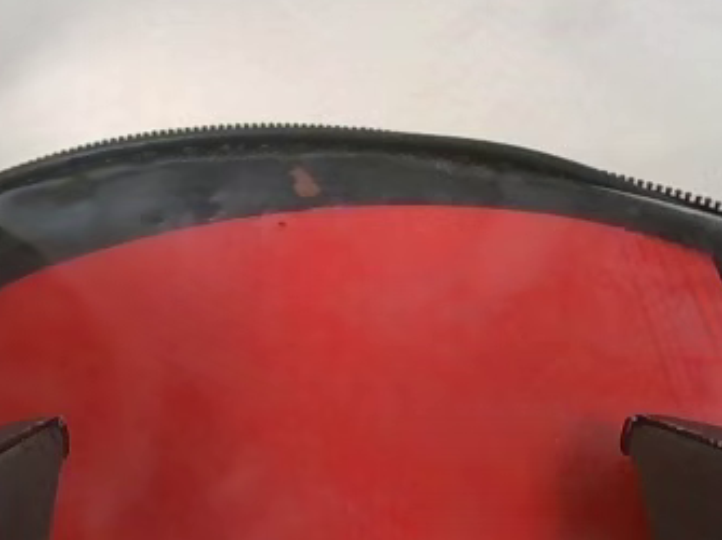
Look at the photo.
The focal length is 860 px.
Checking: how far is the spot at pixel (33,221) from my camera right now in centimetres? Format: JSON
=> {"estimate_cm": 14}
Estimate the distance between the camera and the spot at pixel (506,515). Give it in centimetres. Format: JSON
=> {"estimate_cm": 10}
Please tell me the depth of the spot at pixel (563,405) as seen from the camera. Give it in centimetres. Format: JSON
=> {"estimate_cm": 11}
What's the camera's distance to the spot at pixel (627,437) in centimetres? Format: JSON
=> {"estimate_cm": 11}
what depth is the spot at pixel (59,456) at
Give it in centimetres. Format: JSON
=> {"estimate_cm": 10}
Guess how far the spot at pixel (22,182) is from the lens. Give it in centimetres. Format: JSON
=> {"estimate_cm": 15}
